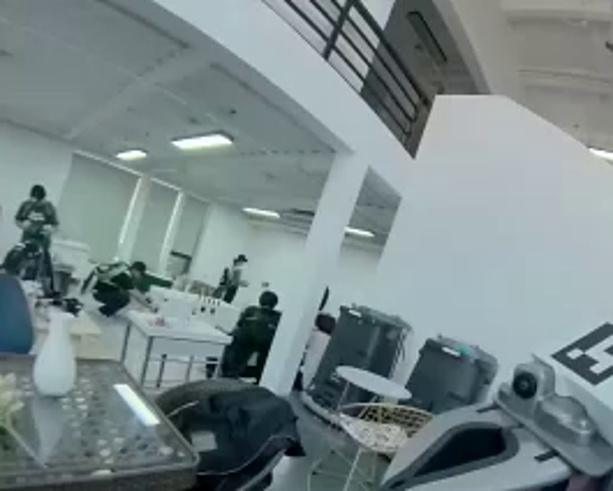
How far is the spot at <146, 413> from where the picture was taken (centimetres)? It's roughly 79.6 centimetres from the lens.
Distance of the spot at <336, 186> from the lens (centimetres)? Around 338.2 centimetres.
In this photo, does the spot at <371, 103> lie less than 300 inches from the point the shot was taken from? Yes
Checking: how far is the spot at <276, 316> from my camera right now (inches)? Roughly 142.2 inches from the viewpoint.
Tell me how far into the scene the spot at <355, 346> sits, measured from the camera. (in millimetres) It's roughly 2901 millimetres from the lens.
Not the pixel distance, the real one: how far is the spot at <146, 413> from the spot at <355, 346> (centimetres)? The distance is about 231.3 centimetres.
